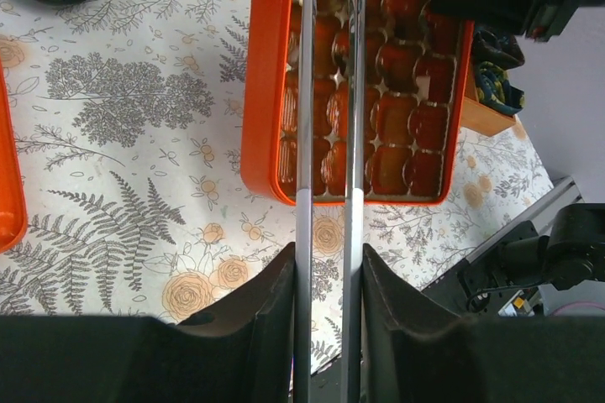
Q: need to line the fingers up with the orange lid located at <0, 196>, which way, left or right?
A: Left
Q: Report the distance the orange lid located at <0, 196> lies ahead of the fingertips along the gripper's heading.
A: 3.3 inches
